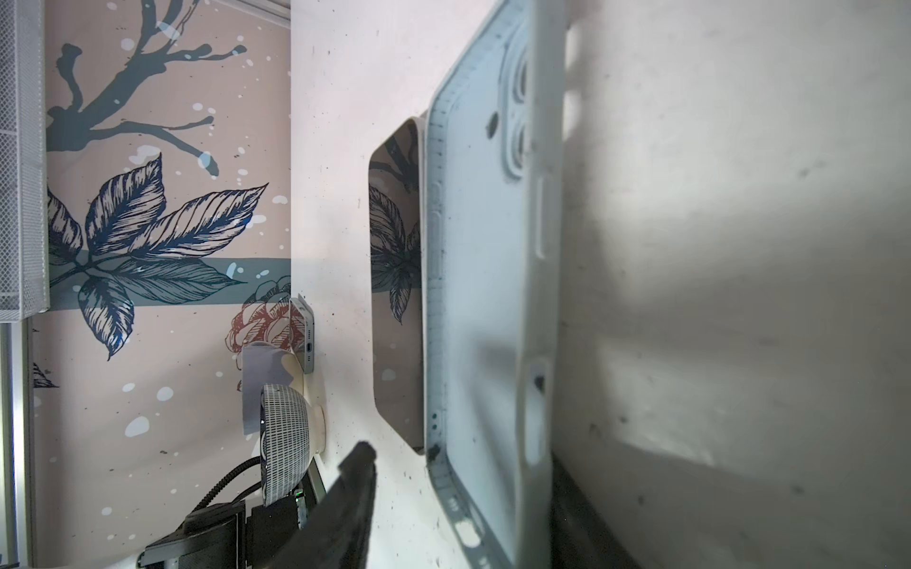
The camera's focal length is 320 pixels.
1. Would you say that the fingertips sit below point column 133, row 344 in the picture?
yes
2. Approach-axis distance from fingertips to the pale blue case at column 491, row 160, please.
4.3 cm
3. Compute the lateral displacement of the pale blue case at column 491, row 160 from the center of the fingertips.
right 1.3 cm
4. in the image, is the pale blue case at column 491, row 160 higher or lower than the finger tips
higher
